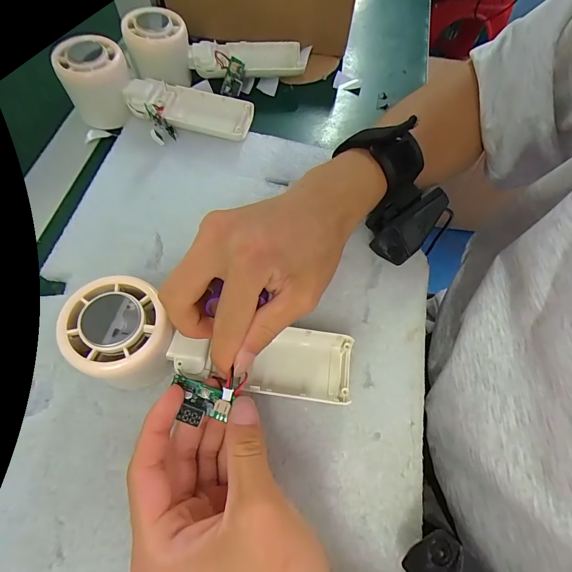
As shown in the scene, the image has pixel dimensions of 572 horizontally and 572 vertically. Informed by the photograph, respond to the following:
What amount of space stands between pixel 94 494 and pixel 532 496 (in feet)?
0.777

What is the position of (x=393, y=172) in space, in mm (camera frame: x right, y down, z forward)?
(73, -77, 237)

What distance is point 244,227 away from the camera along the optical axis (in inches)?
6.86

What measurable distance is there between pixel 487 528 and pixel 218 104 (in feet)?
1.240

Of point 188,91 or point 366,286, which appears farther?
point 188,91

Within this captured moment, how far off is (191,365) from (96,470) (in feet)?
0.268

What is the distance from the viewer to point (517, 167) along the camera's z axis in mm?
292

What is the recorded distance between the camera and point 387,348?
0.792ft

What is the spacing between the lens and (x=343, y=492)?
0.204 m

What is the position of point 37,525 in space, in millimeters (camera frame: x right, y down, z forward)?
(-135, 130, 190)

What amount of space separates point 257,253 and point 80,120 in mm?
282

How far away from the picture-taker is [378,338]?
243 millimetres

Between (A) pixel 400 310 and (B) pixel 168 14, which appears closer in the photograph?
(A) pixel 400 310

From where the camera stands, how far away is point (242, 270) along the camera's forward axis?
0.550 ft

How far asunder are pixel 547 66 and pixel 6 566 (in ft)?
1.395

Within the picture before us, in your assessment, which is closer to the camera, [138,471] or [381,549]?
[138,471]

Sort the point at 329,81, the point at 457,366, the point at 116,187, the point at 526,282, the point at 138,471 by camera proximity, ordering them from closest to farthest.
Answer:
the point at 138,471
the point at 526,282
the point at 457,366
the point at 116,187
the point at 329,81

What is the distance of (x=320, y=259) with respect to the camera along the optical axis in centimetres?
19.2

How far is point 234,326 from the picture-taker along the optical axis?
17.7 centimetres

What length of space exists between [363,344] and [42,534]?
0.213 meters

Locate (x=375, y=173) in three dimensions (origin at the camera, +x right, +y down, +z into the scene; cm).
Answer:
(5.8, -7.3, 22.7)

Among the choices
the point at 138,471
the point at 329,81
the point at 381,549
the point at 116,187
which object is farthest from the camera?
the point at 329,81

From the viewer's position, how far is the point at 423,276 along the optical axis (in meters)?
0.271
